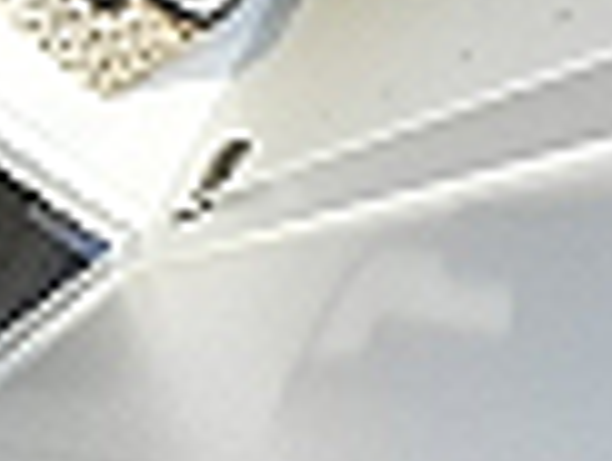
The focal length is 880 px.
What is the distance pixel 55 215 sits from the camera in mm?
801

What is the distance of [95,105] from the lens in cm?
73.0

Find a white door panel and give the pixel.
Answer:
(576, 195)

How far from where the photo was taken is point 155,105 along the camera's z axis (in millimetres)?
763

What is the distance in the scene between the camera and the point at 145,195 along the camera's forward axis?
29.59 inches

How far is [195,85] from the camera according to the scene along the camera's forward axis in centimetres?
78.8

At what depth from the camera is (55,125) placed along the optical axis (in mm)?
716

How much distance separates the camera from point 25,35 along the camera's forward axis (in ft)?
2.289
